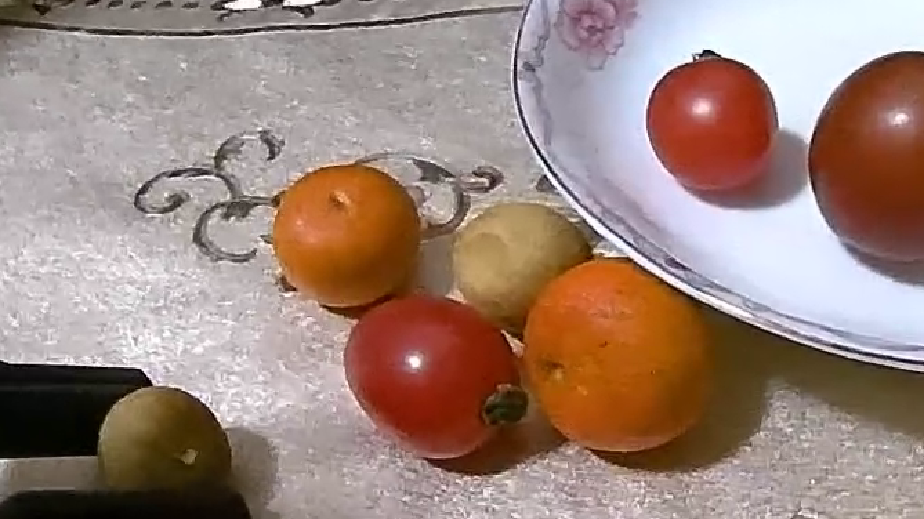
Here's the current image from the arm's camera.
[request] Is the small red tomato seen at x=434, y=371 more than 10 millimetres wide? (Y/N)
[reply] Y
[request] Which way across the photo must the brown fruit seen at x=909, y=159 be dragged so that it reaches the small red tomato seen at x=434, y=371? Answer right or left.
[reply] left
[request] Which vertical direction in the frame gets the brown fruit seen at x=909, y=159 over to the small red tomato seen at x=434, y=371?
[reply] down
